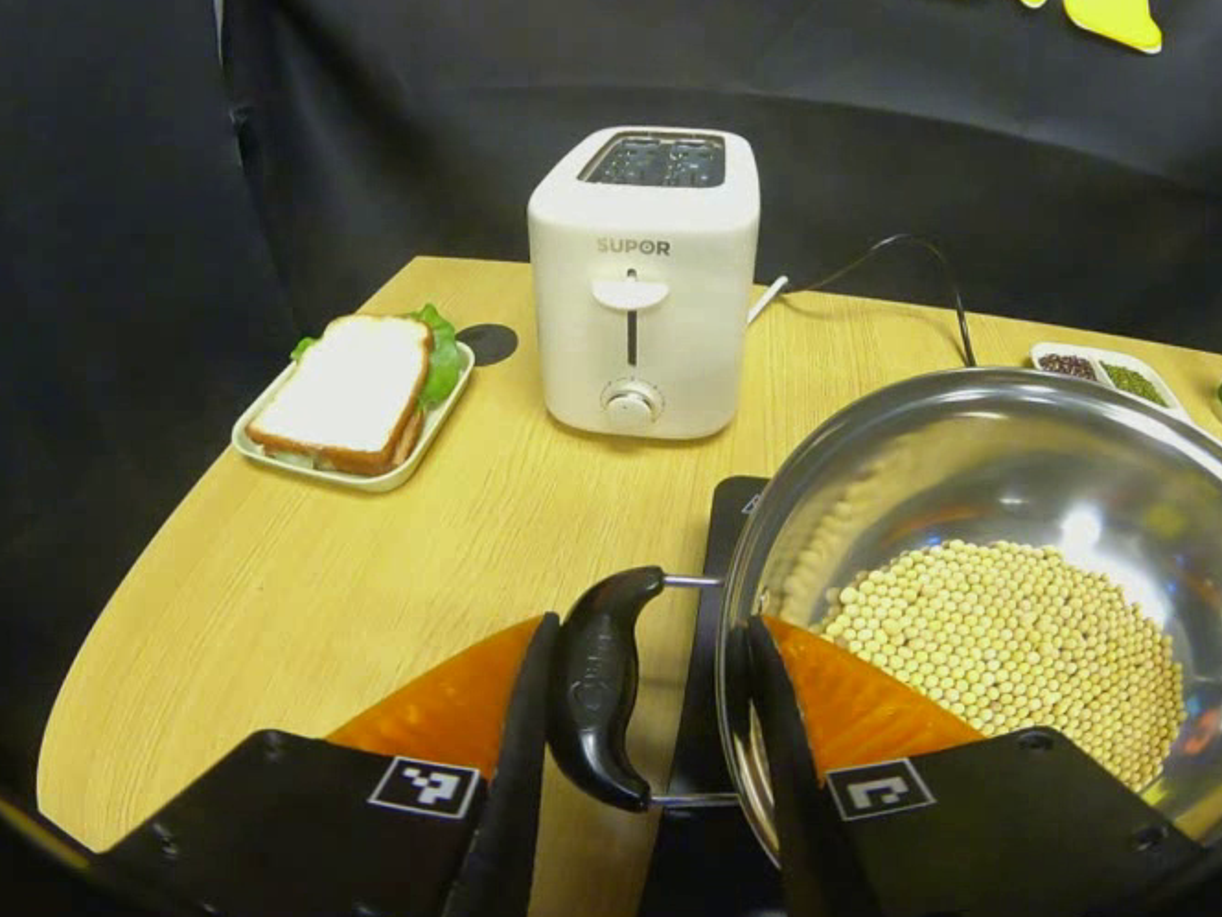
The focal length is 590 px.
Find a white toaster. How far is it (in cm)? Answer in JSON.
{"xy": [643, 284], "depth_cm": 27.0}
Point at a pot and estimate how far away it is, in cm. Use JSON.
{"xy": [1081, 477], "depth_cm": 21.8}
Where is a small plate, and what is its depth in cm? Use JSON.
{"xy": [374, 483], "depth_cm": 27.9}
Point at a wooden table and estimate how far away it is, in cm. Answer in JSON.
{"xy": [326, 588], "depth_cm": 23.1}
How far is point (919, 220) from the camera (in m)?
0.557
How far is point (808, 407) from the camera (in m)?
0.381
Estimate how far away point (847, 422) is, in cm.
19.8
